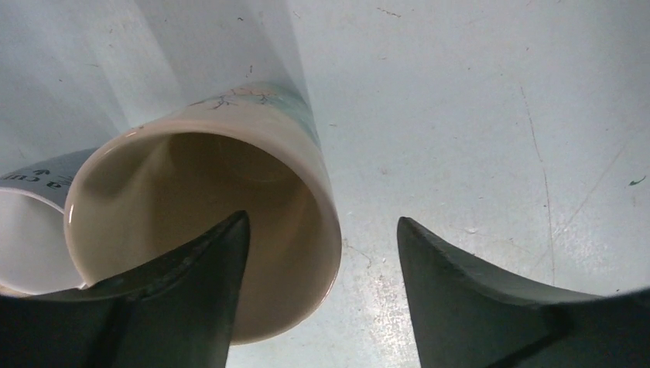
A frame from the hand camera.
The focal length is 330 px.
The distance separating the floral cup located at (189, 164) and the spot at (239, 349) is roughly twenty-three centimetres.
Between the spot at (494, 285) and the spot at (567, 152), the object deeper in the scene is the spot at (567, 152).
The estimated distance from the white cup located at (27, 230) to the spot at (567, 152) is thirty-six centimetres.
The range from the camera to the white cup located at (27, 230) is nineteen centimetres.
Of the floral cup located at (189, 164) and the spot at (336, 287), the one farther from the camera is the spot at (336, 287).
